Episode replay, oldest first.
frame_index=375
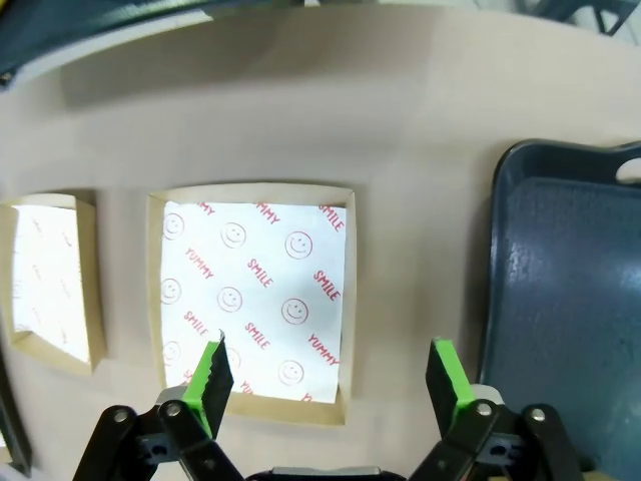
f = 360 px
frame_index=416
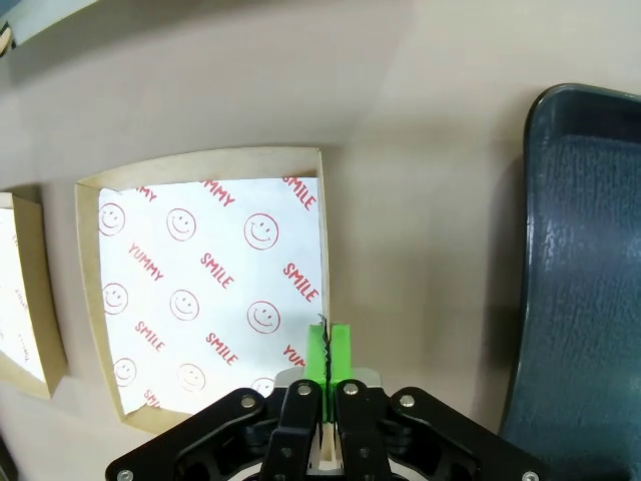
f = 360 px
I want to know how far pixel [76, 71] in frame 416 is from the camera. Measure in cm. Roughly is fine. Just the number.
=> 18
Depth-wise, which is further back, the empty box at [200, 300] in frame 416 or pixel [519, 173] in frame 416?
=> empty box at [200, 300] in frame 416
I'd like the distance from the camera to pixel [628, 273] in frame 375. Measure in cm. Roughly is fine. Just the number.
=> 19
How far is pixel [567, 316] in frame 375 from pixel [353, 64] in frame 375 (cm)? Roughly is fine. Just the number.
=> 22
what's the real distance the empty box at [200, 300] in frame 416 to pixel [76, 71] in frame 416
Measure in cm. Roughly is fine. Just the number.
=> 17
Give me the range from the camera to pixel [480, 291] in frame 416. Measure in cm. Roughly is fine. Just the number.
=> 16
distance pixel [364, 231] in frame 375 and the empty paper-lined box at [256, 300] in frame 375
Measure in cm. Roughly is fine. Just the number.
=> 8
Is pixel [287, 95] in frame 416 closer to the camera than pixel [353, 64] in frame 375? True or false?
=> true
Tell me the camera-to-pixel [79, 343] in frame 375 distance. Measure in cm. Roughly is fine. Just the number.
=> 26
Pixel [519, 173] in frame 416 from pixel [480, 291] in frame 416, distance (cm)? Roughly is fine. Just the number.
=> 6
